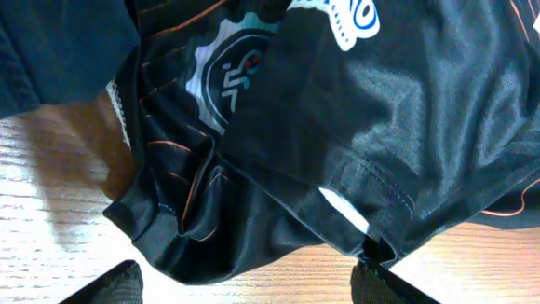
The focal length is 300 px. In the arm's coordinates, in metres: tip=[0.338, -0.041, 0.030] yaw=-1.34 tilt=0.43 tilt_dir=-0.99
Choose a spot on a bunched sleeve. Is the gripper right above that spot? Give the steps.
Bunched sleeve: at (181, 219)
Going straight down, the gripper lands at: (223, 243)
Error right in the image ≈ -0.014 m
Error up in the image ≈ 0.011 m
Image right, in the arm's axes = (cos(yaw), sin(yaw)) = (cos(-1.34), sin(-1.34)) = (0.229, -0.973)
Image up, in the arm's axes = (-sin(yaw), cos(yaw)) = (0.973, 0.229)
Move = error right × image right + error up × image up = -0.014 × (0.229, -0.973) + 0.011 × (0.973, 0.229) = (0.007, 0.016) m
New position = tip + move = (0.338, -0.041) + (0.007, 0.016) = (0.345, -0.025) m
Length of the move = √(0.007² + 0.016²) = 0.017 m
Lined up (within 0.02 m)? 0.017 < 0.02, so yes
